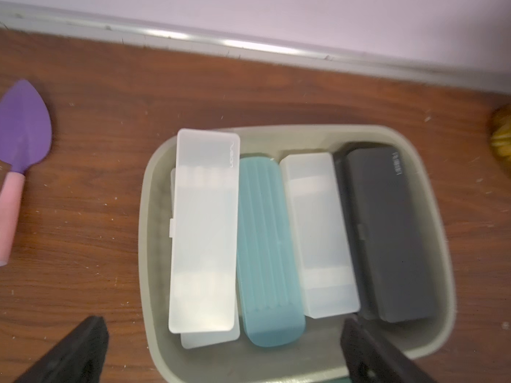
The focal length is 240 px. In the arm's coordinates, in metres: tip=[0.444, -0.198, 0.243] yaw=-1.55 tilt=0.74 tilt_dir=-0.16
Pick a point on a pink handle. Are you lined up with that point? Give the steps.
Pink handle: pixel (3, 221)
Where the gripper would land if lowered vertically: (197, 271)
Gap right in the picture ~ -0.217 m
Gap up in the picture ~ 0.051 m
Picture right, in the arm's axes = (cos(yaw), sin(yaw)) = (cos(-1.55), sin(-1.55)) = (0.021, -1.000)
Picture up, in the arm's axes = (-sin(yaw), cos(yaw)) = (1.000, 0.021)
Move = gap right * picture right + gap up * picture up = -0.217 * (0.021, -1.000) + 0.051 * (1.000, 0.021) = (0.046, 0.218) m
New position = tip + move = (0.444, -0.198) + (0.046, 0.218) = (0.490, 0.020) m
Length of the move = sqrt(0.046**2 + 0.218**2) = 0.223 m
Lined up (within 0.02 m)? 0.223 >= 0.02, so no
